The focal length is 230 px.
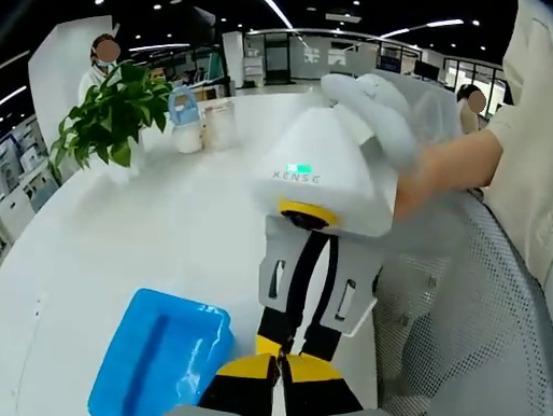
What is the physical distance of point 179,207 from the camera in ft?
1.397

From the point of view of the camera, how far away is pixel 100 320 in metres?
0.227

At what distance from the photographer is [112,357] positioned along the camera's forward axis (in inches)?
5.93

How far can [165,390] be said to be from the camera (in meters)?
0.162

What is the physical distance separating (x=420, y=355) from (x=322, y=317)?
16.6 centimetres

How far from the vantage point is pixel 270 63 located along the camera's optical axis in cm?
460.8

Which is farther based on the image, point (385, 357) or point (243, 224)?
point (243, 224)

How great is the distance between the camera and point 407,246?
252 millimetres

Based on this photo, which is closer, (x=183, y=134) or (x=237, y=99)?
(x=183, y=134)

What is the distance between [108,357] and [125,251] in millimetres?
227

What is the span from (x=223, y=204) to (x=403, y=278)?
33.1 centimetres

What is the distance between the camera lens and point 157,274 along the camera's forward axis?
0.296 metres

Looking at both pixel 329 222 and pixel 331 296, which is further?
pixel 331 296

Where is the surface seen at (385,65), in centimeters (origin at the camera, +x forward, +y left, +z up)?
(395.9, -238.2, 335.7)

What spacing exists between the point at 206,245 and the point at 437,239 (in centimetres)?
32.5

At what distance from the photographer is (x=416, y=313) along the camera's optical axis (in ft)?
0.682

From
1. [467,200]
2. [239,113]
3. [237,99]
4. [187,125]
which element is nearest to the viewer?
[467,200]

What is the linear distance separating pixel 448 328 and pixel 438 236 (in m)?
0.106

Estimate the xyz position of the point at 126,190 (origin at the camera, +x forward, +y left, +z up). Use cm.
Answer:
(51.8, 40.5, 6.4)

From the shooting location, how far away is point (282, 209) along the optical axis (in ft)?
0.309

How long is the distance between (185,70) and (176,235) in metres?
5.465

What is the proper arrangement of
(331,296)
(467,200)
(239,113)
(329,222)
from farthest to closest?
1. (239,113)
2. (467,200)
3. (331,296)
4. (329,222)

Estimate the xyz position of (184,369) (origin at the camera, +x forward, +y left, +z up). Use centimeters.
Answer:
(18.5, 10.3, -17.0)
